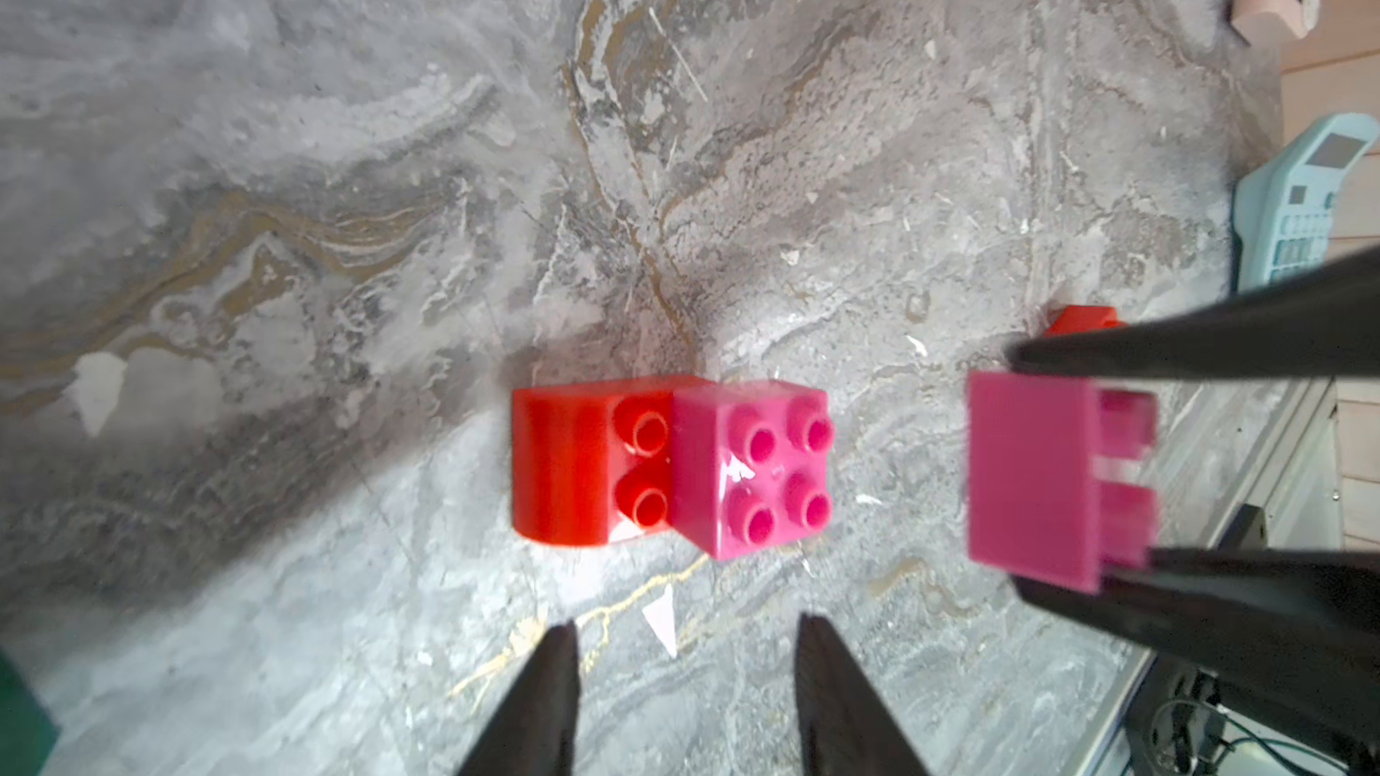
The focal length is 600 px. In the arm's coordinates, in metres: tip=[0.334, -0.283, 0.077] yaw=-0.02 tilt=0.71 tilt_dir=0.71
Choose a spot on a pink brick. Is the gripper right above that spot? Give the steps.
Pink brick: at (753, 435)
Going straight down, the gripper lands at: (593, 560)
Error right in the image ≈ 0.027 m
Error up in the image ≈ 0.025 m
Image right, in the arm's axes = (cos(yaw), sin(yaw)) = (cos(-0.02), sin(-0.02)) = (1.000, -0.020)
Image up, in the arm's axes = (-sin(yaw), cos(yaw)) = (0.020, 1.000)
Move = error right × image right + error up × image up = 0.027 × (1.000, -0.020) + 0.025 × (0.020, 1.000) = (0.028, 0.024) m
Goal = tip + move = (0.334, -0.283) + (0.028, 0.024) = (0.362, -0.259) m
Distance to move = √(0.028² + 0.024²) = 0.037 m
Lined up (within 0.02 m)? 0.037 ≥ 0.02, so no
